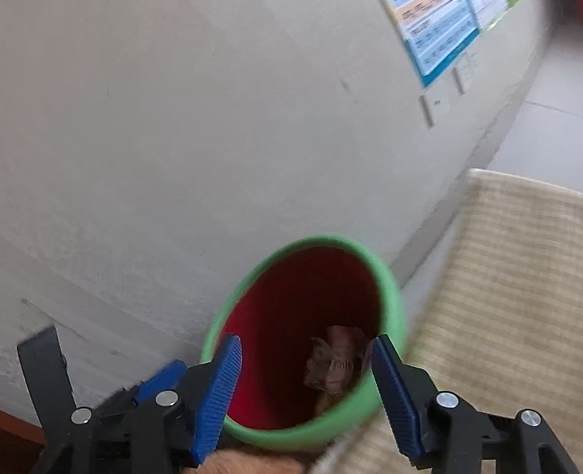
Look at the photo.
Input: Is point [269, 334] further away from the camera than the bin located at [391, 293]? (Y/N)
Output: Y
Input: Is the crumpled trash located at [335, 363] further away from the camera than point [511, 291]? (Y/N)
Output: Y
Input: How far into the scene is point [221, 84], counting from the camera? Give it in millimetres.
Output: 371
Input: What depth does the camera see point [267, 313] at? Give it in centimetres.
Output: 42.7
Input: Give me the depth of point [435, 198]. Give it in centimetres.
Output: 73.3
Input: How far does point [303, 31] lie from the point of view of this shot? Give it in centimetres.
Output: 39.5
